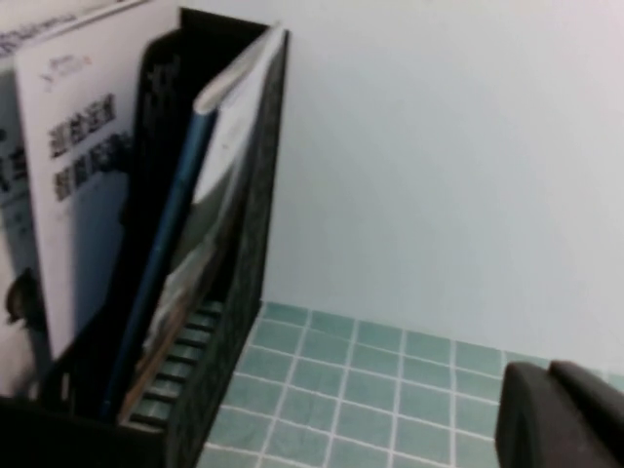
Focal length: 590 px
camera to the spot at (308,33) distance pls
Measure in metres. The spot at (308,33) has a depth from the camera of 0.450 m.
If you stretched a string from the spot at (119,76) straight to the spot at (355,340), how long would it be in metres? The 3D distance between the spot at (119,76) and the spot at (355,340) comes to 0.317 m.
Guess how far the spot at (172,381) is from the lens. Measure in metres. From the viewpoint of this photo, the spot at (172,381) is 0.494 m away.
